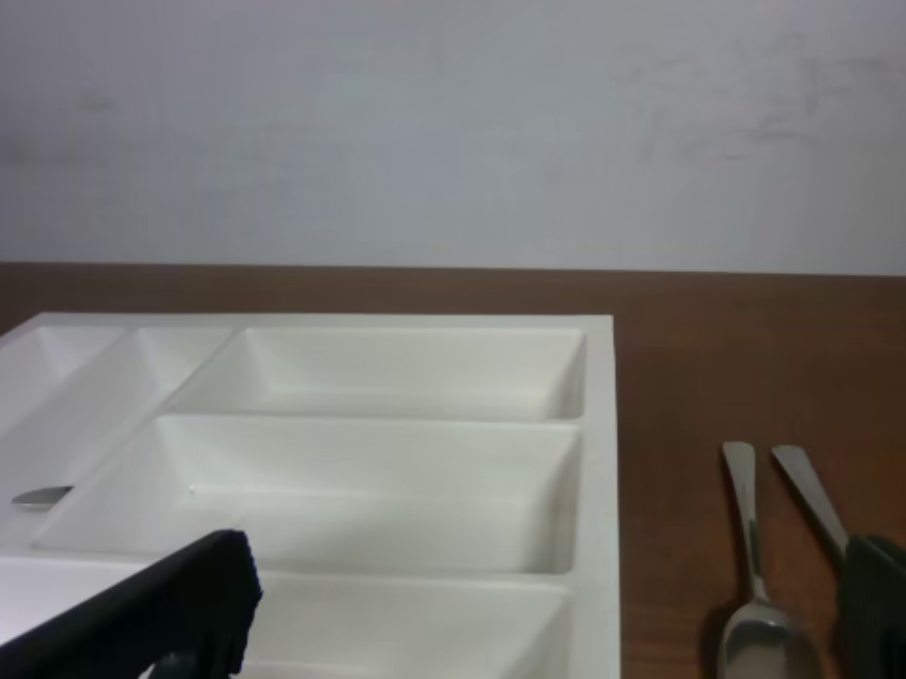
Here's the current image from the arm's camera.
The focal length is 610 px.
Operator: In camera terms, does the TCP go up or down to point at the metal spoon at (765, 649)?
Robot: Down.
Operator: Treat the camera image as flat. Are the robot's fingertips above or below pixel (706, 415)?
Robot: Below.
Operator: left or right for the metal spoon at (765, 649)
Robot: Right.
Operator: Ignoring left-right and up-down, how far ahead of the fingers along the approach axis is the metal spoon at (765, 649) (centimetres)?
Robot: 10.9 centimeters.
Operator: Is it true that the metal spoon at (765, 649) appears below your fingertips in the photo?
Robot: Yes.
